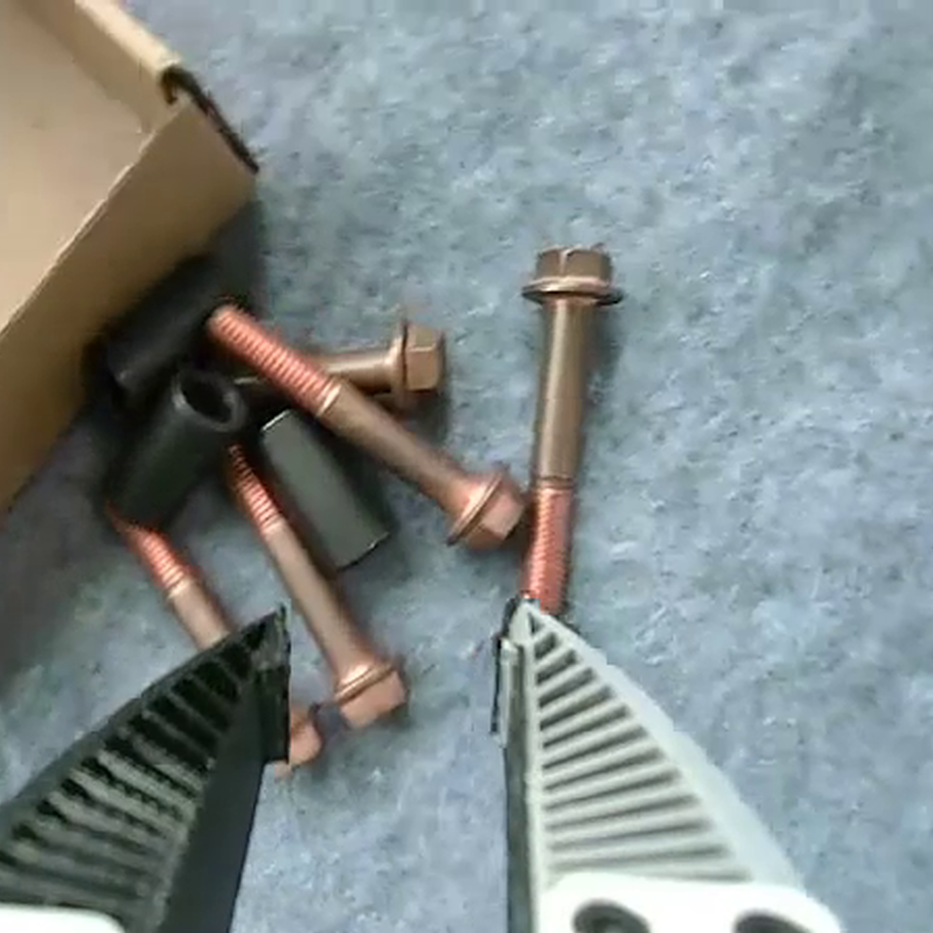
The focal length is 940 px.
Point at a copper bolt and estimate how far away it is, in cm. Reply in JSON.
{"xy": [574, 279], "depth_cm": 18.6}
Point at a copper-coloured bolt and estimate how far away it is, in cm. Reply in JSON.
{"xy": [487, 503], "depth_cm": 18.7}
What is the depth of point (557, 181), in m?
0.198
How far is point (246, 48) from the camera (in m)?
0.211
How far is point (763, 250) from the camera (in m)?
0.190
